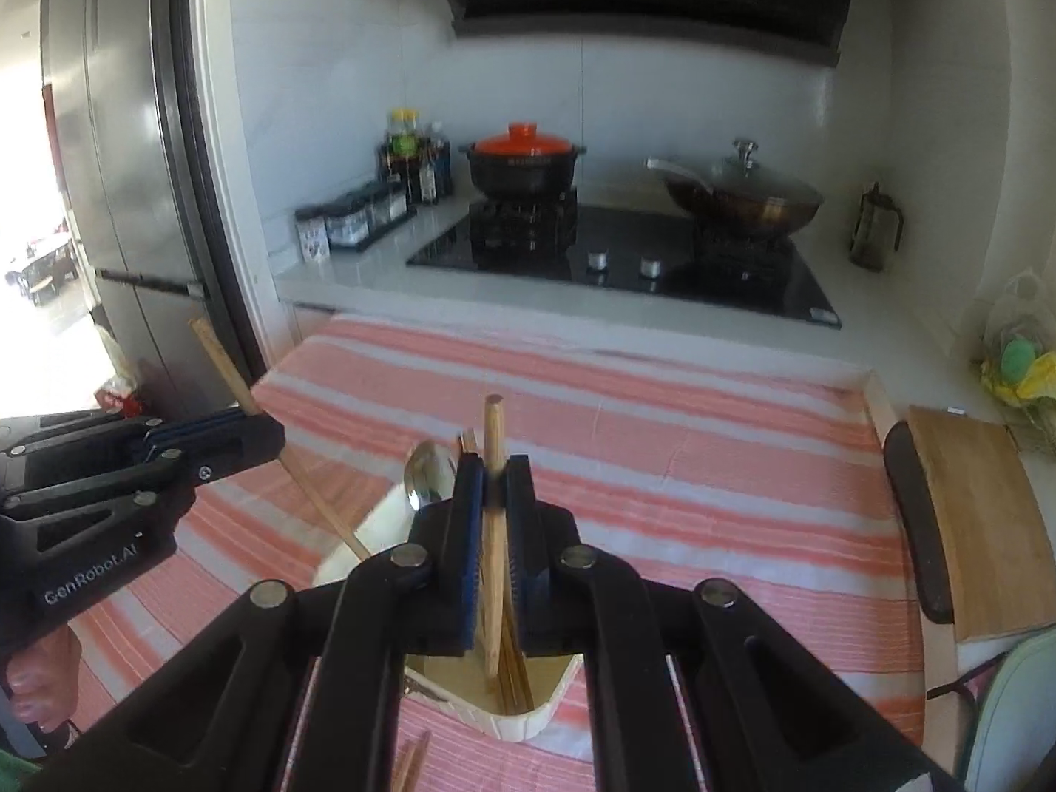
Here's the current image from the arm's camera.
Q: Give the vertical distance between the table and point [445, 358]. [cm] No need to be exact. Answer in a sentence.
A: Its height is 0 centimeters.
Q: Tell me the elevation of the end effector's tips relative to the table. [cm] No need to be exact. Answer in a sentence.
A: I'd estimate 27 centimeters.
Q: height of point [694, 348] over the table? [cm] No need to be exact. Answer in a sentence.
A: Its height is 3 centimeters.
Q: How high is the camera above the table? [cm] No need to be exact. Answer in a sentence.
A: It's 37 centimeters up.
